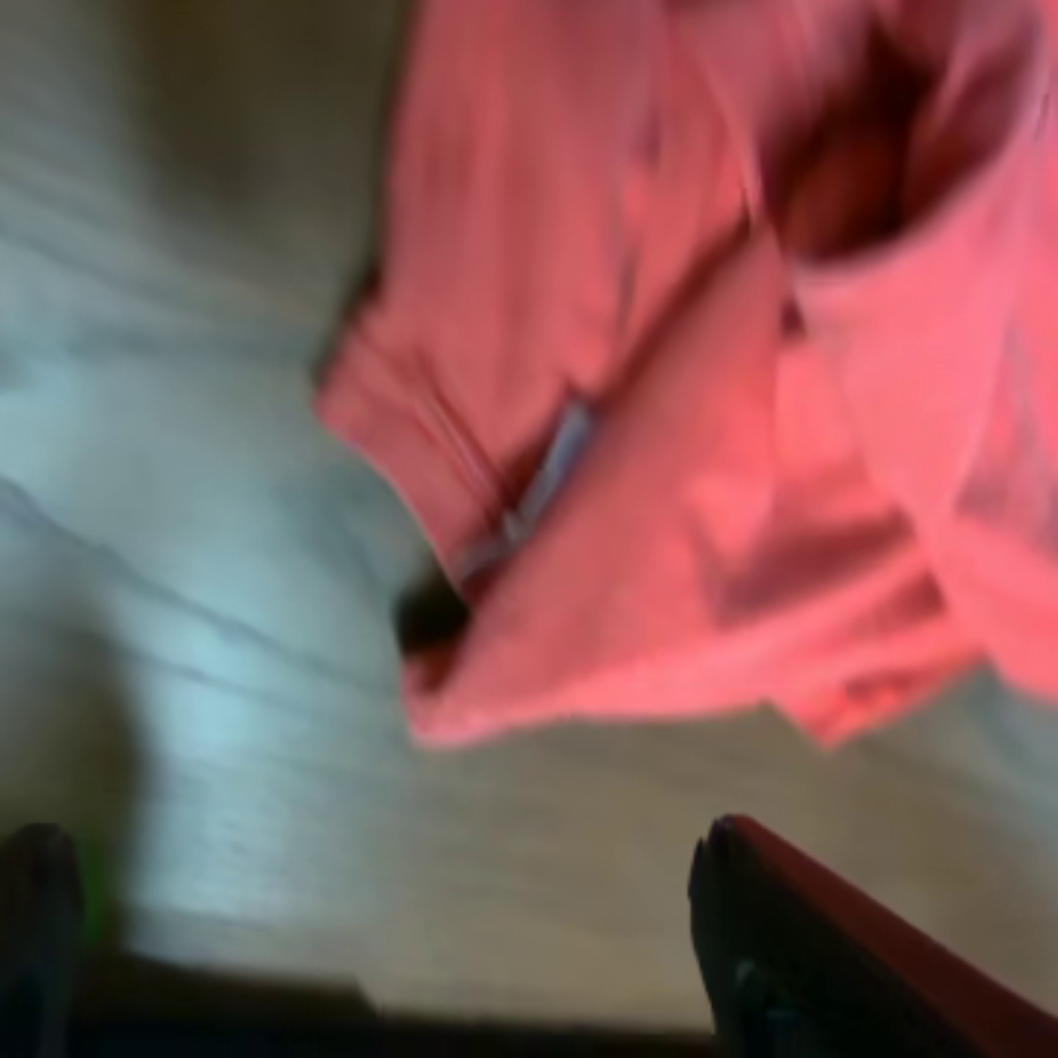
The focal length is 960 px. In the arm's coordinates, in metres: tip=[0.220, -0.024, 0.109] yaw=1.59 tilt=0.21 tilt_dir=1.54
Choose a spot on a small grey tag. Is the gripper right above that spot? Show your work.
Small grey tag: pixel (551, 474)
Spot straight below the gripper: (267, 433)
Offset right in the picture ≈ 0.062 m
Offset up in the picture ≈ -0.011 m
Picture right, in the arm's axes = (cos(yaw), sin(yaw)) = (cos(1.59), sin(1.59)) = (-0.019, 1.000)
Picture up, in the arm's axes = (-sin(yaw), cos(yaw)) = (-1.000, -0.019)
Move = offset right * picture right + offset up * picture up = 0.062 * (-0.019, 1.000) + (-0.011) * (-1.000, -0.019) = (0.010, 0.062) m
Goal = tip + move = (0.220, -0.024) + (0.010, 0.062) = (0.230, 0.038) m
Distance to move = sqrt(0.010^2 + 0.062^2) = 0.063 m
Lined up (within 0.02 m)? 0.063 >= 0.02, so no
